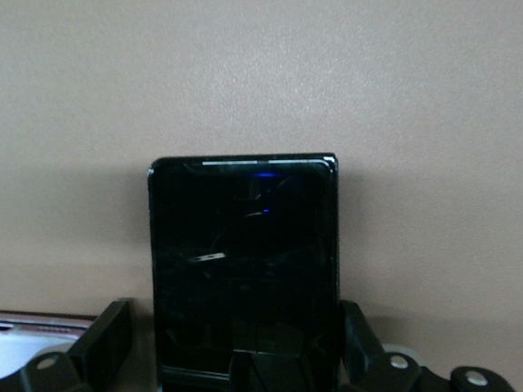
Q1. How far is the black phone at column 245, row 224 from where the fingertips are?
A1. It measures 0.065 m.

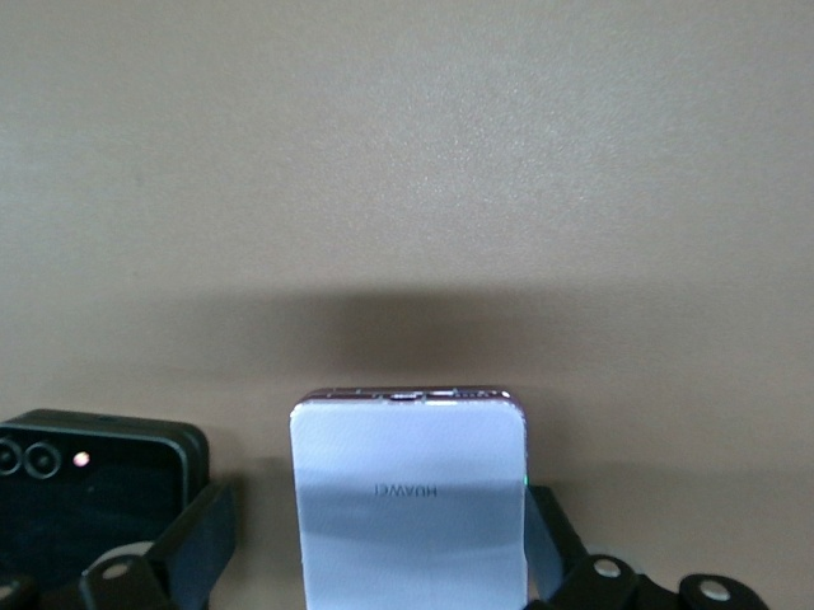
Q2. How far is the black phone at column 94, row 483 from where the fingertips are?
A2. It measures 0.096 m.

